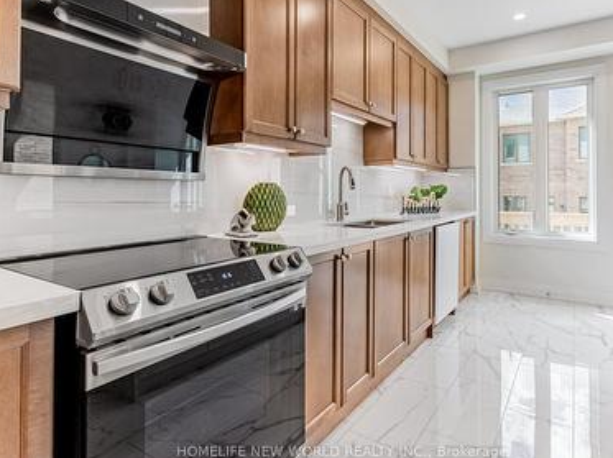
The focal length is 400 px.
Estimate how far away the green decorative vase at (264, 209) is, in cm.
206.6
